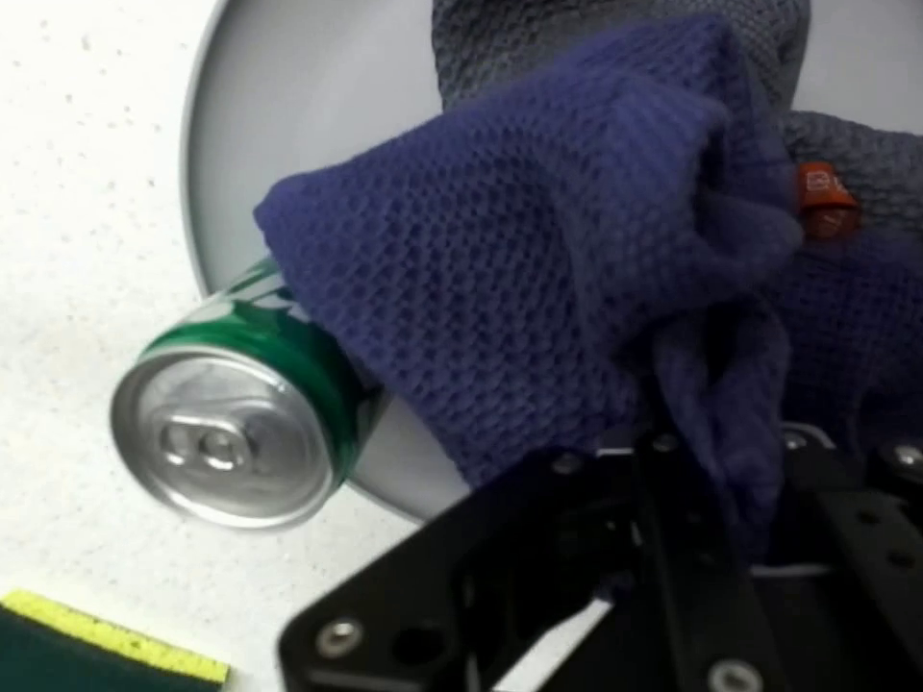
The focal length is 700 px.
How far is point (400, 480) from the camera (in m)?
0.287
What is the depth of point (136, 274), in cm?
26.2
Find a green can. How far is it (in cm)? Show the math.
Location: (248, 405)
Endpoints: (169, 328), (321, 504)
Apparent size = sqrt((321 - 169)^2 + (504 - 328)^2) = 233 px
Real size ≈ 5.4 cm
Depth = focal length * real size / apparent size = 700 * 5.4 / 233 = 16.2 cm
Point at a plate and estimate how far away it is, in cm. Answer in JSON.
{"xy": [311, 83], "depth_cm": 22.7}
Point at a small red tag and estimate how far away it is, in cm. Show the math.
Location: (829, 205)
Endpoints: (825, 162), (832, 238)
Apparent size = sqrt((832 - 825)^2 + (238 - 162)^2) = 76 px
Real size ≈ 2.2 cm
Depth = focal length * real size / apparent size = 700 * 2.2 / 76 = 20.3 cm
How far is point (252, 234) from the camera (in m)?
0.246
